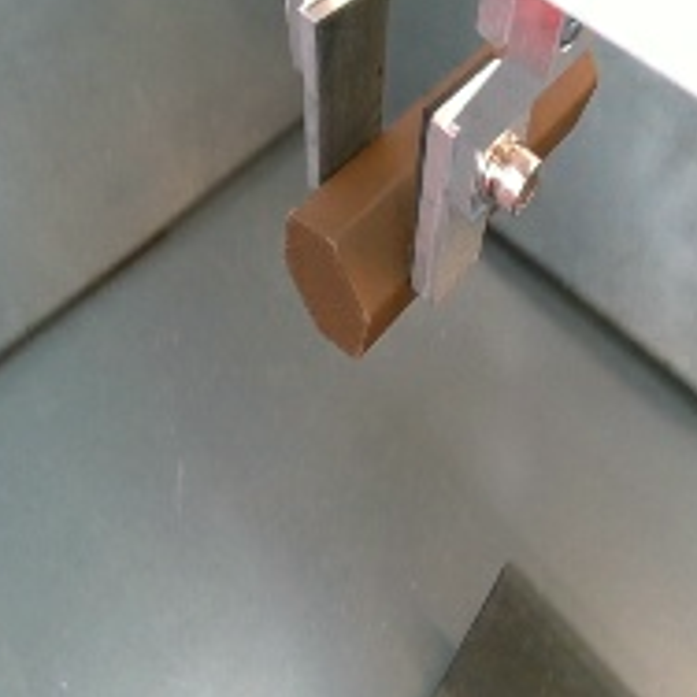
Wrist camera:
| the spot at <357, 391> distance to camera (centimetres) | 26.1 |
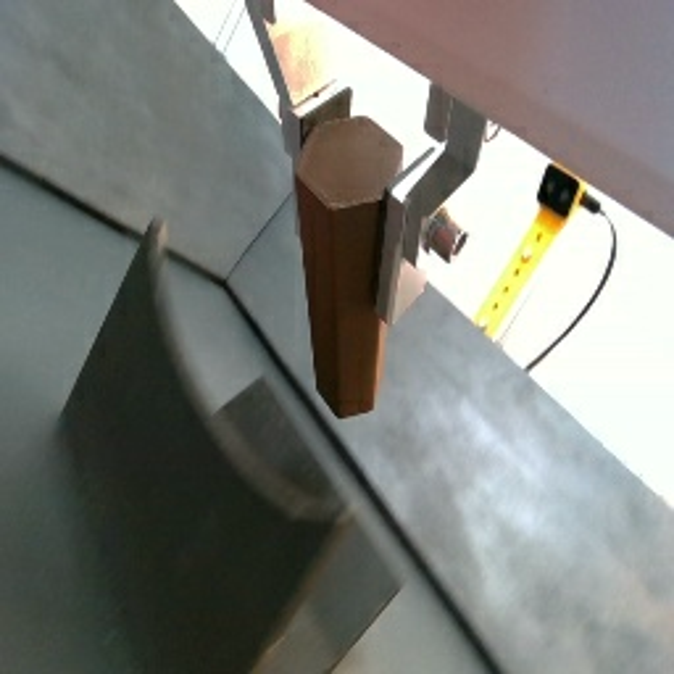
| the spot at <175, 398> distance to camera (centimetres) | 13.7 |
